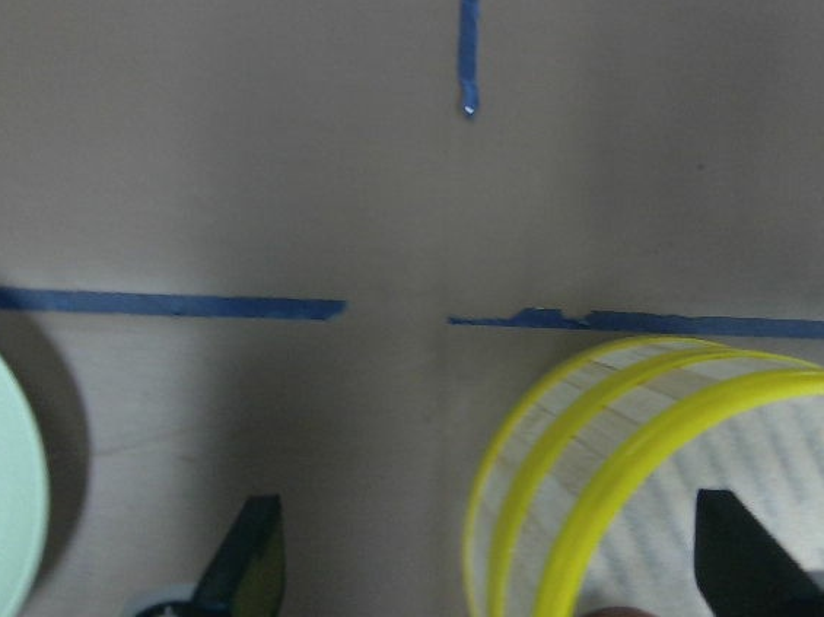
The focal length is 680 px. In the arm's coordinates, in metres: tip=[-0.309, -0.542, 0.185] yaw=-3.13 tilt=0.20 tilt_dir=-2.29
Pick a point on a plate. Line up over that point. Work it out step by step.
Plate: at (5, 471)
Going straight down, the gripper lands at: (408, 393)
Error right in the picture ≈ -0.194 m
Error up in the picture ≈ -0.029 m
Picture right, in the arm's axes = (cos(yaw), sin(yaw)) = (cos(-3.13), sin(-3.13)) = (-1.000, -0.012)
Picture up, in the arm's axes = (-sin(yaw), cos(yaw)) = (0.012, -1.000)
Move = error right × picture right + error up × picture up = -0.194 × (-1.000, -0.012) + (-0.029) × (0.012, -1.000) = (0.194, 0.031) m
Target = tip + move = (-0.309, -0.542) + (0.194, 0.031) = (-0.115, -0.511) m
Distance to move = √(0.194² + 0.031²) = 0.196 m
Already lined up (within 0.02 m)? 0.196 ≥ 0.02, so no
